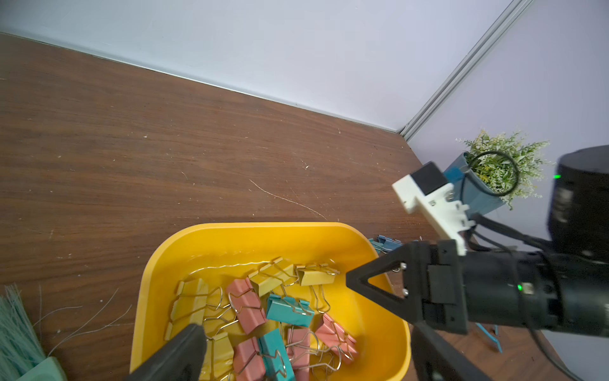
- After going 30 cm forward, am I still short of the yellow clip at pixel (276, 271)?
- Nope
- Left of the end effector or right of it, where's the yellow clip at pixel (276, 271)? Answer in a sentence.
- Relative to the end effector, the yellow clip at pixel (276, 271) falls on the left.
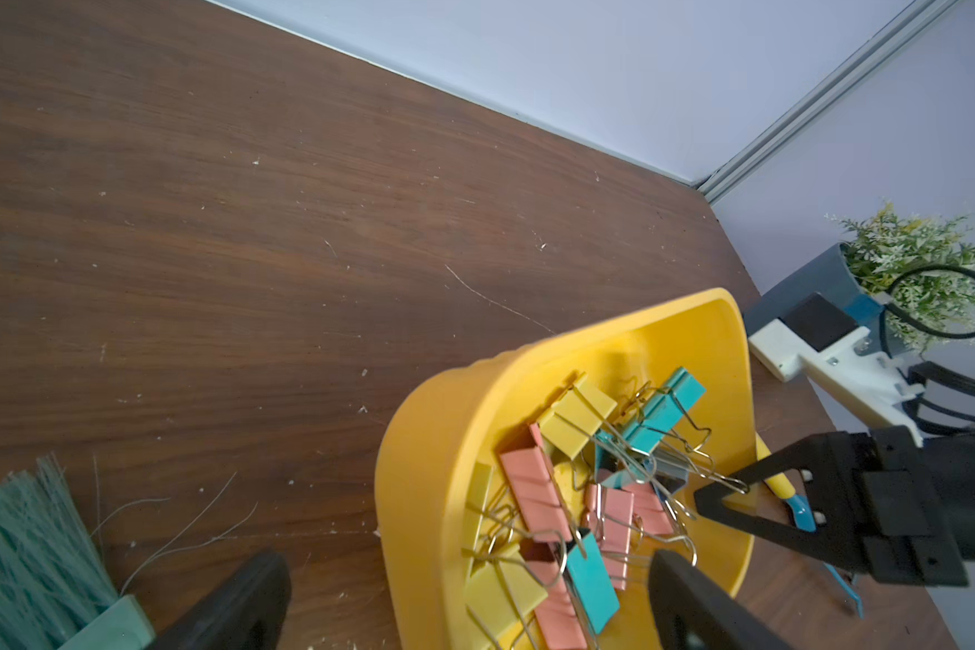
- After going 1 cm forward, am I still short of the teal brush?
- Yep
- Left of the end effector or right of it, where's the teal brush? Answer in a sentence.
- Relative to the end effector, the teal brush falls on the left.
